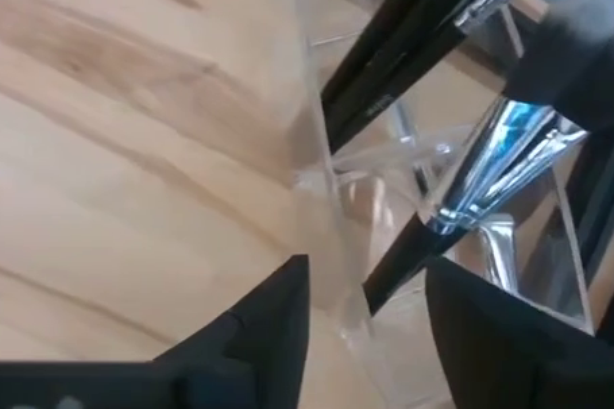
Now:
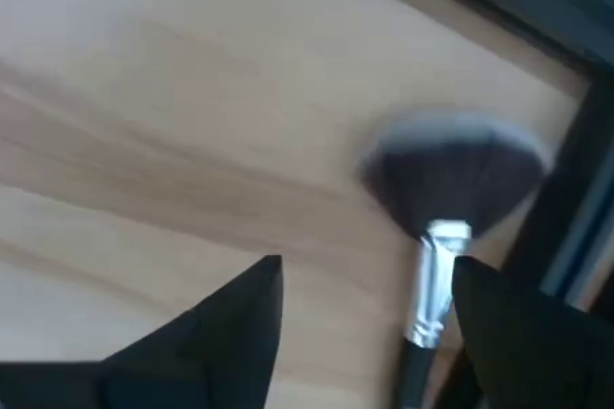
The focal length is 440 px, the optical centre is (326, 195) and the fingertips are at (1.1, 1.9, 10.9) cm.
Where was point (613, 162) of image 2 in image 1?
[607, 183]
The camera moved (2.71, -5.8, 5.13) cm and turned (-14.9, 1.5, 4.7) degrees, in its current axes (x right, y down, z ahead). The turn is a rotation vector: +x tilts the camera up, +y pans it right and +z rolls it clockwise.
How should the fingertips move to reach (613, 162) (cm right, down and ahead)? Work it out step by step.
In image 1: (607, 183)
Lens distortion: small
With the camera's turn undone = (607, 183) rotated by (14.9, -1.5, -4.7) degrees = (597, 42)
Disparity in y = 42 - 162 = -120 px
Pixels from centre = 42 - 195 = -153 px
Depth = (focal length * move down - pixels from centre * move ahead) / disparity = (440 * (-5.8) - (-153) * 5.13) / (-120) = (-2552 - (-784.89)) / (-120) = -1767.11 / (-120) = 14.7 cm
Right of the camera = (x - centre x) * depth / focal length = (613 - 326) * 14.7 / 440 = 9.6 cm
Down from the camera = (y - centre y) * depth / focal length = (162 - 195) * 14.7 / 440 = -1.1 cm
From the fingertips = (right, down, depth) - fingertips = (9.6, -1.1, 14.7) - (1.1, 1.9, 10.9) = (8.5, -3.0, 3.8) cm
Is that point where the fingertips would close? no
